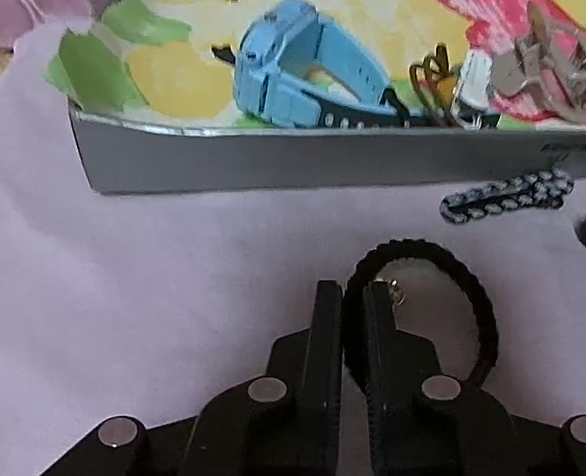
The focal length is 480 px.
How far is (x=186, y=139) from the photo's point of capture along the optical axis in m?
0.149

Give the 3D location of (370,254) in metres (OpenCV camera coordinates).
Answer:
(0.025, 0.005, 0.154)

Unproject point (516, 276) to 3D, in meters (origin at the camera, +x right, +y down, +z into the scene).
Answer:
(0.079, 0.015, 0.158)

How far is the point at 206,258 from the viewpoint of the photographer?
0.159 metres

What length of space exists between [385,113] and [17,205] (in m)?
0.147

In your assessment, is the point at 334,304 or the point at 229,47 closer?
the point at 334,304

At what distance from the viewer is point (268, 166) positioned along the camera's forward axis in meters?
0.163

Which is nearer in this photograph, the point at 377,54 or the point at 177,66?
the point at 177,66

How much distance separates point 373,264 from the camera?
149 millimetres

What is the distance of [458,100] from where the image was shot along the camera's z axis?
16.9 cm

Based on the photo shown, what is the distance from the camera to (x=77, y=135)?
15.2cm

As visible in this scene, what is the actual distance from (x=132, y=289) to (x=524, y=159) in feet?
0.488

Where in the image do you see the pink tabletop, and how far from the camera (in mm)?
(122, 294), 149 mm

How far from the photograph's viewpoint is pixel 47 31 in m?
0.252

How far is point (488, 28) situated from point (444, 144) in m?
0.171

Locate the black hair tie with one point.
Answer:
(471, 290)

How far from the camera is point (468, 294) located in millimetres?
152

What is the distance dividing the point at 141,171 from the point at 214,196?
0.095 ft

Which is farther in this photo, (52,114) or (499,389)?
(52,114)
